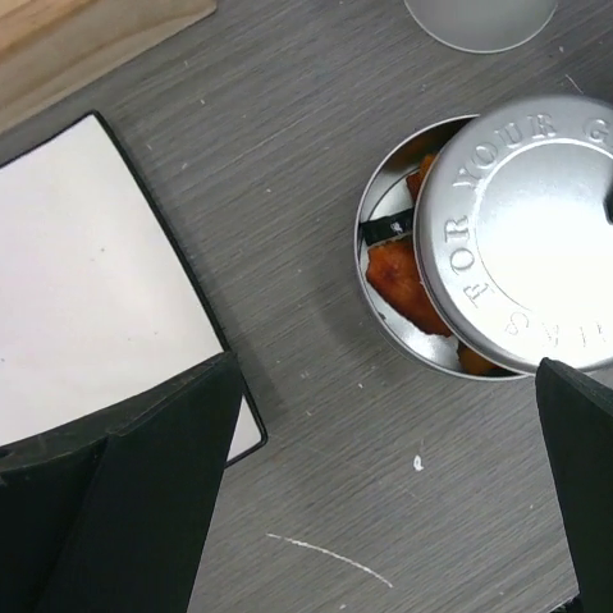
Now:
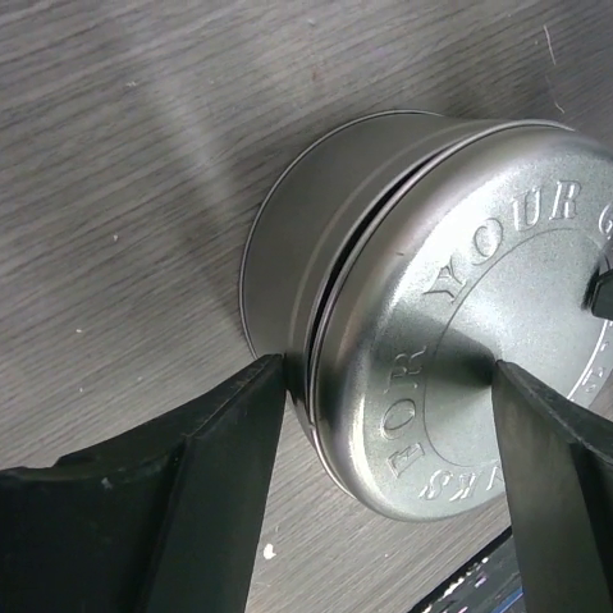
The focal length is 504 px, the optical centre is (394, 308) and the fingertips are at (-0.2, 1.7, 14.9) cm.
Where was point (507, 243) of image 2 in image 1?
[503, 154]
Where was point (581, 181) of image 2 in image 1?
[549, 112]
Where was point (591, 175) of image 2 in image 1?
[559, 108]
